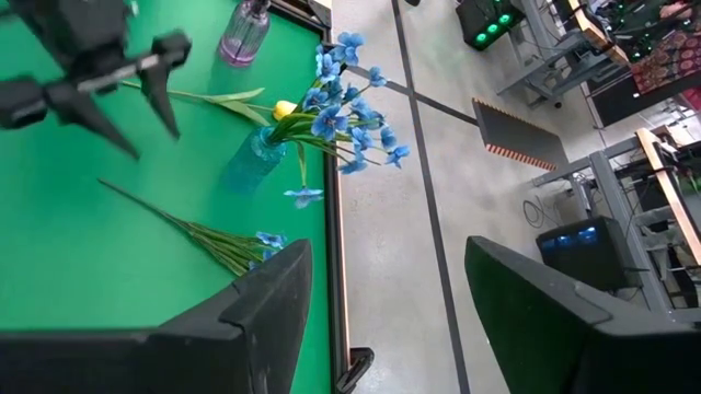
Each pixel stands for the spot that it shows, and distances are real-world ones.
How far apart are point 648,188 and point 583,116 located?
214.1cm

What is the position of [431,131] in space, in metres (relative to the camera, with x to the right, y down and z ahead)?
(0.570, -0.430, 2.393)

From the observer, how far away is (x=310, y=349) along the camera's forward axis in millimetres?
521

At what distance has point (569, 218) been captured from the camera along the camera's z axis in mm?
2946

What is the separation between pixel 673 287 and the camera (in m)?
2.23

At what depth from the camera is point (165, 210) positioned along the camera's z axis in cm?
48.3

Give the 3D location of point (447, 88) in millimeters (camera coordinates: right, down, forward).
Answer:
(781, -831, 2739)

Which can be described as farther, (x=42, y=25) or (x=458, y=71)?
(x=458, y=71)

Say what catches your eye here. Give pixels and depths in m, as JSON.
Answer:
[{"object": "metal rack", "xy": [632, 233], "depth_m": 2.311}]

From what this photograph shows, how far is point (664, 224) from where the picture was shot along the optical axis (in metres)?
2.34

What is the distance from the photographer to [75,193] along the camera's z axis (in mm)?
431

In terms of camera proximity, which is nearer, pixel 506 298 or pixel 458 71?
pixel 506 298

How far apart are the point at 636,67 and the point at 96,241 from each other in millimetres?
5238

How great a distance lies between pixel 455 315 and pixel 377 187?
0.80 metres

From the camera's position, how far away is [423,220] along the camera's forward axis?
2034 millimetres

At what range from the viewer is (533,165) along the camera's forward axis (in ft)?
10.04

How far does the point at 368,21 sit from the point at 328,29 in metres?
1.91

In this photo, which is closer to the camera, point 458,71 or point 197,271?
point 197,271
